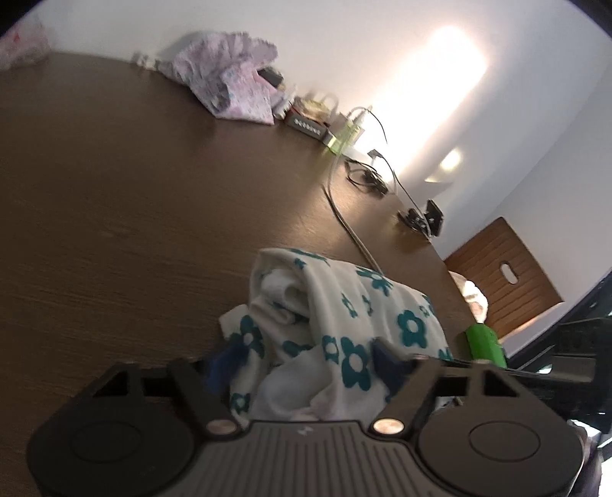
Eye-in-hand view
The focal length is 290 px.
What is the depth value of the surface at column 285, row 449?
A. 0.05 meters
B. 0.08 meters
A. 0.05 meters
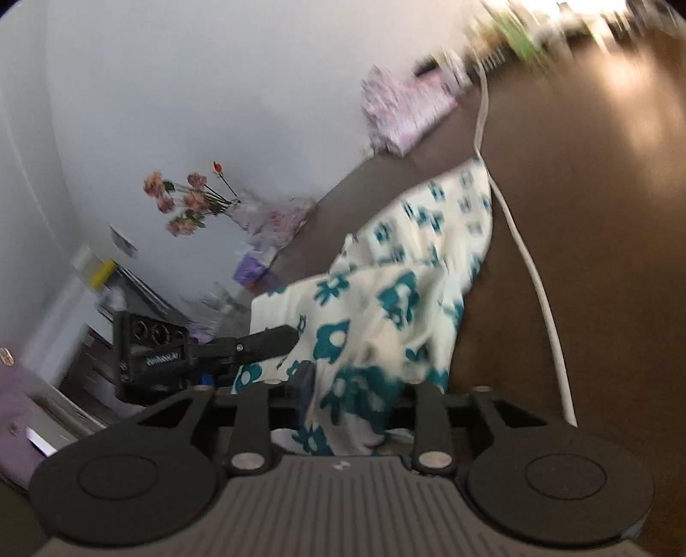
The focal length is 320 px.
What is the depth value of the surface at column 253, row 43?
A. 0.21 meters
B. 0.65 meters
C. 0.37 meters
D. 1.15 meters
B. 0.65 meters
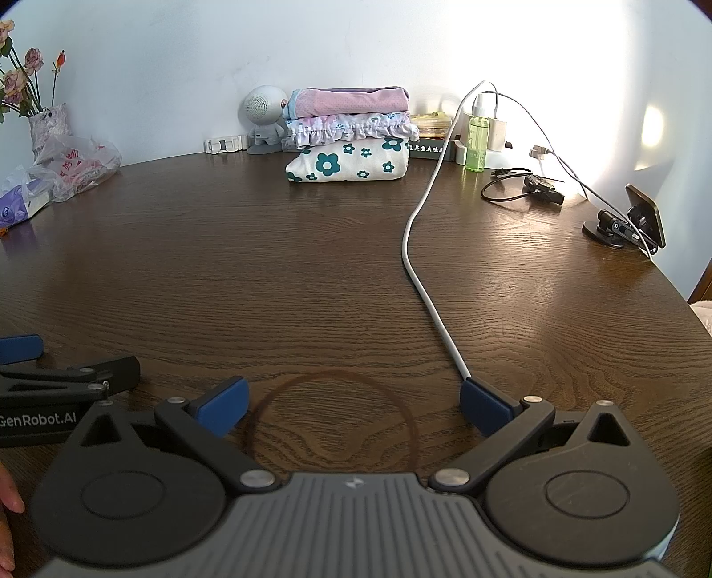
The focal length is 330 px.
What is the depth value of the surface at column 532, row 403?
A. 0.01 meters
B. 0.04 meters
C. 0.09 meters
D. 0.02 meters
C. 0.09 meters
